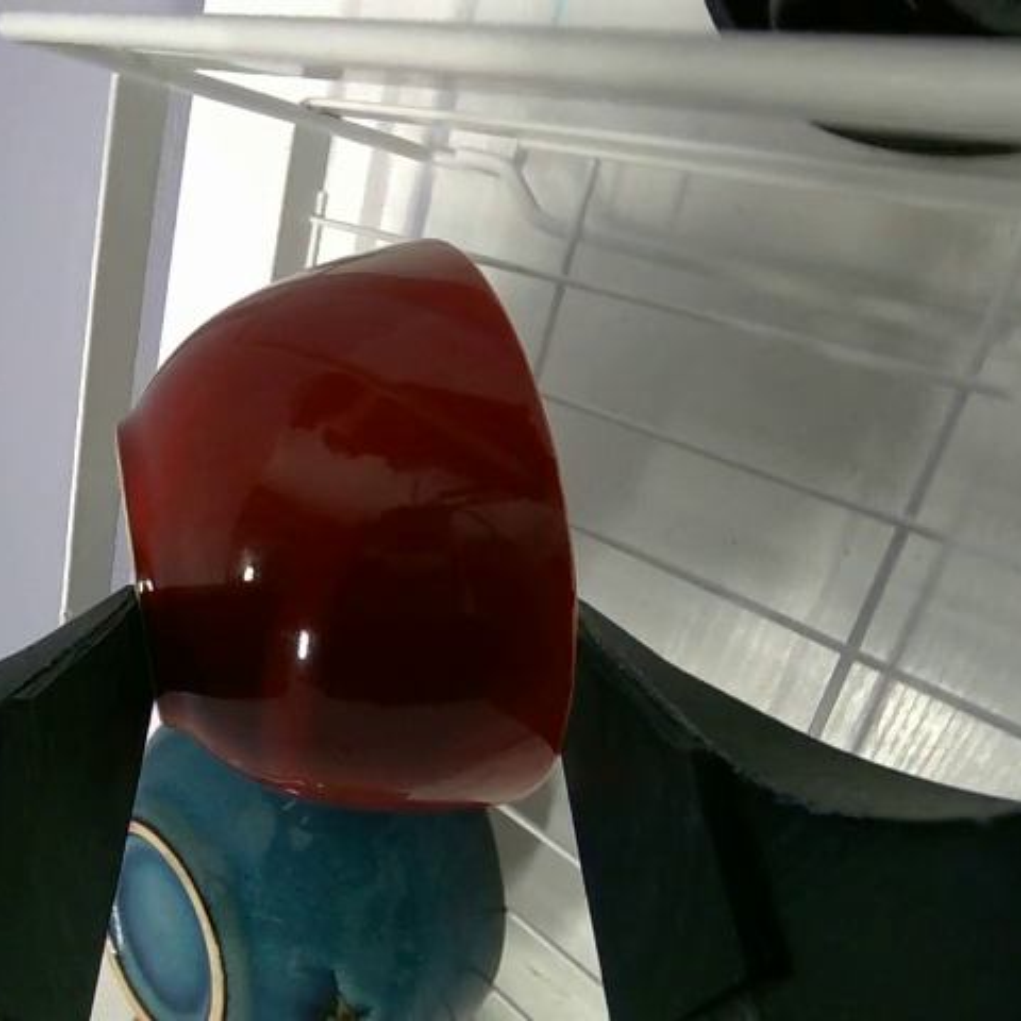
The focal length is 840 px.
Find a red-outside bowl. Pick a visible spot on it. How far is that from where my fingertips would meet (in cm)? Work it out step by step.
Where the fingertips would meet: pixel (361, 615), depth ≈ 14.9 cm
Red-outside bowl: pixel (347, 522), depth ≈ 11.8 cm
Forward = object depth - fingertip depth = 11.8 - 14.9 = -3.1 cm
Right of the fingertips ≈ -0.1 cm
Down from the fingertips ≈ -1.7 cm
Total distance = √(forward² + right² + down²) = √((-3.1)² + (-0.1)² + (-1.7)²) = 3.5 cm
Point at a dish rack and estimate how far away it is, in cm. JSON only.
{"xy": [802, 335], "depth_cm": 19.7}
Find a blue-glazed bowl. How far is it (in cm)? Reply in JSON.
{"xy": [266, 905], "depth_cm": 19.1}
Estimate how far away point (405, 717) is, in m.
0.12
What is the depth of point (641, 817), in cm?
9.9
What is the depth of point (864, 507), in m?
0.19
